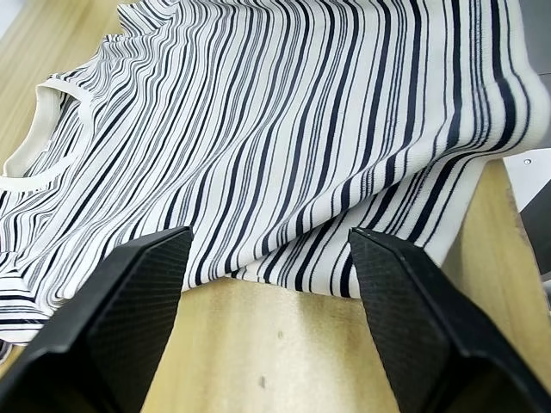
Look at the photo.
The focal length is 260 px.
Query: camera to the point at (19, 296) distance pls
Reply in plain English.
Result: The point at (19, 296) lies at roughly 0.208 m from the camera.
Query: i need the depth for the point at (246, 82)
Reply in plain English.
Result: In camera coordinates, the point at (246, 82) has a depth of 0.210 m.
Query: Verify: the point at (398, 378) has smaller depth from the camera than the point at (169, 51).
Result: yep
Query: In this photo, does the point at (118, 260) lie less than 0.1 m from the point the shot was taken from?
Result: yep
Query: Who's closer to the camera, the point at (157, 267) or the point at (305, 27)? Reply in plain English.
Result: Of the point at (157, 267) and the point at (305, 27), the one in front from the camera's view is the point at (157, 267).
